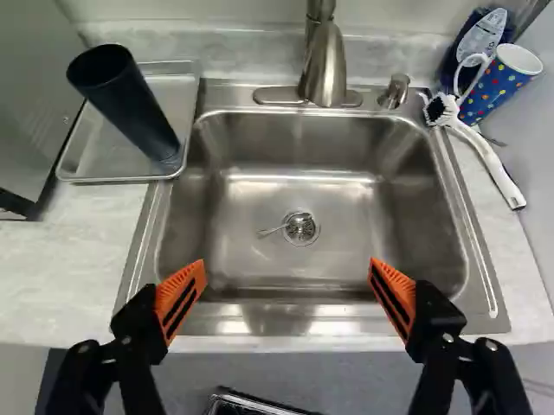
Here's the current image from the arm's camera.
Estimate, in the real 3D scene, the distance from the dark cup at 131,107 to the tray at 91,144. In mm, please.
224
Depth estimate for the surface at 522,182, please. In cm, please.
43.2
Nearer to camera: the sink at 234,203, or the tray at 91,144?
tray
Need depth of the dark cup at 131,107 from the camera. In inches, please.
11.3
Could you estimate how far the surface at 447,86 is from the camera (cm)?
48.6
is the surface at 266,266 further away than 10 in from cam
yes
